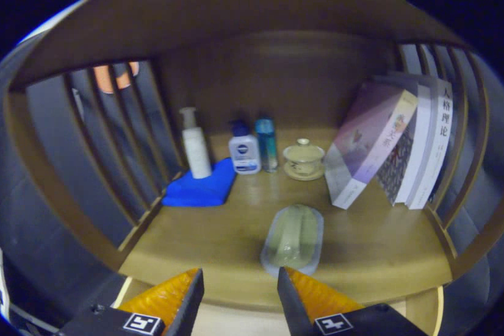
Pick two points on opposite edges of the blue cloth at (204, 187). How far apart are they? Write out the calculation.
Actual size ~ 16.0 cm
Opposite edges: (162, 202), (234, 178)
Size in pixels = sqrt((234 - 162)**2 + (202 - 178)**2) = 76 px
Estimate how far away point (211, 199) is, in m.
0.362
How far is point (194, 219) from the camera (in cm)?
33.9
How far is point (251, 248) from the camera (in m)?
0.270
